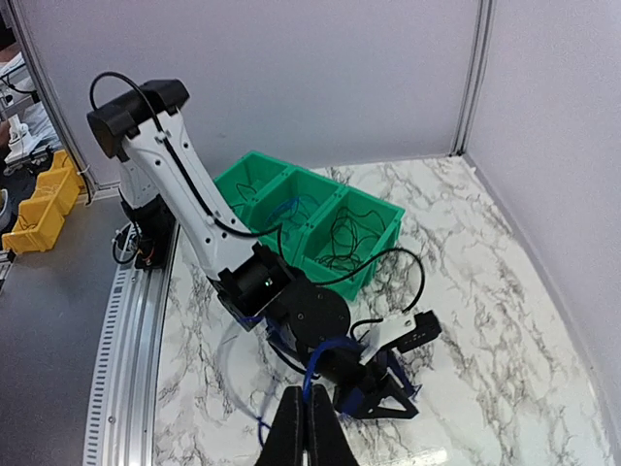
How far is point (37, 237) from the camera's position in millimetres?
625

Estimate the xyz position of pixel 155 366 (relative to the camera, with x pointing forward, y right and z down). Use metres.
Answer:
(0.474, -0.236, 0.219)

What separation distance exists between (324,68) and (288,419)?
2.407 feet

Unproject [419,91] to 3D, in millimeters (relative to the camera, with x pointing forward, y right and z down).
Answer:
(740, 287, -340)

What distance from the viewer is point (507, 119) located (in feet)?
2.038

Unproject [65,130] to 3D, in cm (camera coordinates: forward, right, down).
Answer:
(67.1, -59.5, -25.1)

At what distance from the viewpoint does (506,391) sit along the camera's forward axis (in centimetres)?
40.4

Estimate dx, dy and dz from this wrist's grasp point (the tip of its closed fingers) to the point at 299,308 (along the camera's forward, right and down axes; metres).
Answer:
(0.196, -0.004, 0.016)

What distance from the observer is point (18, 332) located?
50.9cm

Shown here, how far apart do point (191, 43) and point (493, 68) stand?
26.64 inches

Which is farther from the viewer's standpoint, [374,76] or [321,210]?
[374,76]

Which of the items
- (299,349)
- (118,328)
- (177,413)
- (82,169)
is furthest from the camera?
(82,169)

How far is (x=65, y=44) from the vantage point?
534 millimetres

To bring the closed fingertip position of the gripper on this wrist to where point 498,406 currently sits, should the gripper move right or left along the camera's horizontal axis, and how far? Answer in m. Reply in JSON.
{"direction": "right", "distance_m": 0.289}

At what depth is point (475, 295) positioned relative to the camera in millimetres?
526

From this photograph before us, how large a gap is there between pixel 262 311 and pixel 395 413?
20.1 cm

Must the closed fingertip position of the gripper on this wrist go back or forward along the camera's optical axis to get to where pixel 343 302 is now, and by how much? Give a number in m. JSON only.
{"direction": "forward", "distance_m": 0.208}

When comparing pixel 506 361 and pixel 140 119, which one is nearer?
pixel 140 119

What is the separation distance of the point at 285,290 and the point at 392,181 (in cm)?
52.8

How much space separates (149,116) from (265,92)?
45.5 cm

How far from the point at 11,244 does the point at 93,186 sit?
282 millimetres

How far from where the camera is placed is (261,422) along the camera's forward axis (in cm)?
41.2

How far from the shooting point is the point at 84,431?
0.389 meters

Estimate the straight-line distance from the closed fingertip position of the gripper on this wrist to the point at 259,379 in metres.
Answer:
0.407

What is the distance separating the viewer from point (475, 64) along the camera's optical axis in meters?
0.670

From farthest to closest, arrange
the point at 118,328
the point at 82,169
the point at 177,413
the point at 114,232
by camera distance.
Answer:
the point at 82,169 > the point at 114,232 > the point at 118,328 > the point at 177,413

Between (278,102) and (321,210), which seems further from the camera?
(278,102)
